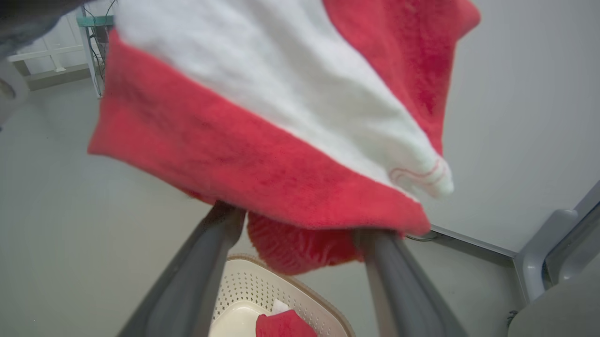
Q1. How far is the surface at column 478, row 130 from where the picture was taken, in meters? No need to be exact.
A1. About 0.45 m.

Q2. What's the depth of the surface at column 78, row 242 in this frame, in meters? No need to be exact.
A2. About 0.62 m.

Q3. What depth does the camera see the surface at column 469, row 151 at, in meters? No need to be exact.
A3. About 0.48 m.

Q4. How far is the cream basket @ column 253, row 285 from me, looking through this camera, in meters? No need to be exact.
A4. About 0.46 m.

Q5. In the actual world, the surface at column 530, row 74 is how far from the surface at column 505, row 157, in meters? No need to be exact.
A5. About 0.16 m.

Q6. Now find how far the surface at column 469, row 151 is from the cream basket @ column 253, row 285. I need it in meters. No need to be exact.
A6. About 0.53 m.

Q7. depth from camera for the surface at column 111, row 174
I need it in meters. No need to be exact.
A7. About 0.88 m.

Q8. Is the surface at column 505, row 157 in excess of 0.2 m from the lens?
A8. Yes.

